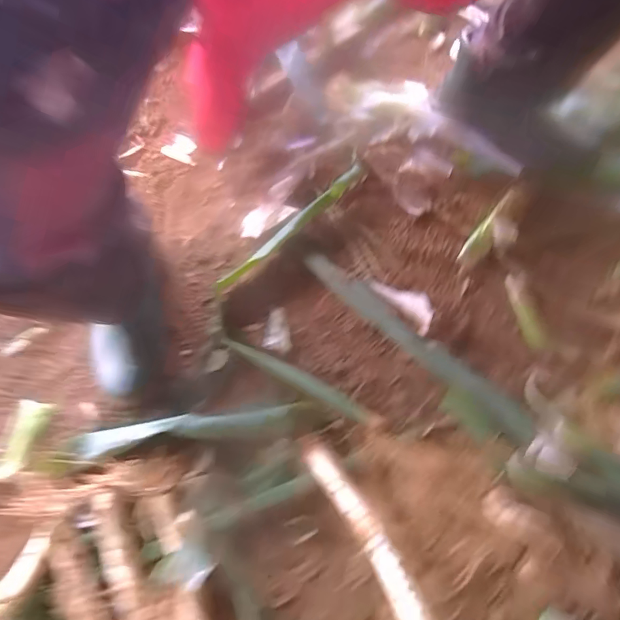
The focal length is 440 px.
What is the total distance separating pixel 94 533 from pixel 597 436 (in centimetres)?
52.7

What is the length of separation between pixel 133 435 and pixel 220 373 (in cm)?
11.3

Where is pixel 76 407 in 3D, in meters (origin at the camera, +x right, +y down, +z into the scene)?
(-0.277, 0.115, 0.517)

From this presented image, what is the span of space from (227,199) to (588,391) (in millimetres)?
502

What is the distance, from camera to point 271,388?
50.0 centimetres

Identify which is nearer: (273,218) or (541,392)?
(541,392)

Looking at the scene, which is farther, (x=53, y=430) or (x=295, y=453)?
(x=53, y=430)

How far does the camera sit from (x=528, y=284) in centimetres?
53.5

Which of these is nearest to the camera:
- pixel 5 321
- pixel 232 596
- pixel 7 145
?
pixel 7 145

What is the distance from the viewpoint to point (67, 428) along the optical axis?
50.9cm

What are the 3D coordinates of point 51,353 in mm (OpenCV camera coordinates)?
(-319, 54, 539)

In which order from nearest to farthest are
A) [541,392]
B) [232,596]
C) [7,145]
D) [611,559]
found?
[7,145], [611,559], [232,596], [541,392]

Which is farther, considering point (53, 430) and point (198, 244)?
point (198, 244)

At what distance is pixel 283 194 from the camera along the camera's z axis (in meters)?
0.61

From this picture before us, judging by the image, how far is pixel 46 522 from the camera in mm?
452

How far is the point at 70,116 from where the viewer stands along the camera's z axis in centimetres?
18.6

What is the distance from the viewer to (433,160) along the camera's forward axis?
2.058 ft

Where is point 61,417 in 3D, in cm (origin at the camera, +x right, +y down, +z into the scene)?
(-29.3, 12.7, 51.4)

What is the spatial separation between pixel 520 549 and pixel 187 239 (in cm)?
51.2

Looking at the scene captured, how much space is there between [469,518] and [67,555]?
0.39 meters

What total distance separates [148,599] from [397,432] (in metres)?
0.30

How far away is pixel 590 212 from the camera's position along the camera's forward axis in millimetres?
615

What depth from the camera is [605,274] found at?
0.56m
